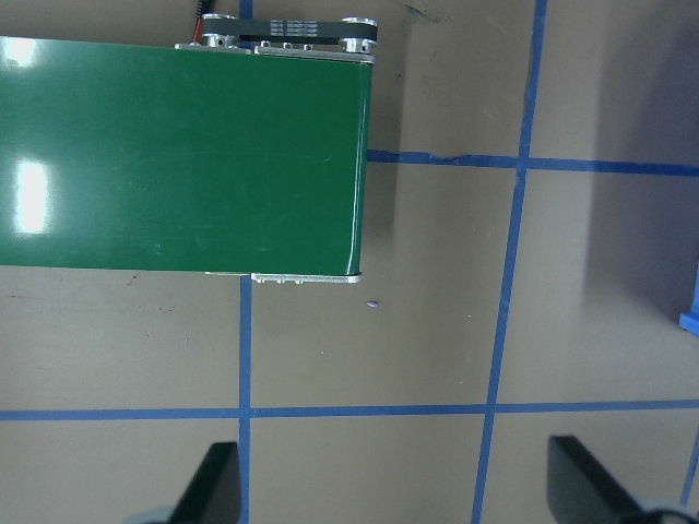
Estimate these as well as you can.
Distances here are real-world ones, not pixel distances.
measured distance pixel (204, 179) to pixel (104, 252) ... 9 cm
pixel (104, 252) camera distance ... 35 cm
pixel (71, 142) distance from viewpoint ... 34 cm
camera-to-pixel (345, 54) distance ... 34 cm
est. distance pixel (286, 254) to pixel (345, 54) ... 14 cm
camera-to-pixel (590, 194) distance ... 46 cm
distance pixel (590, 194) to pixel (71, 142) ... 43 cm
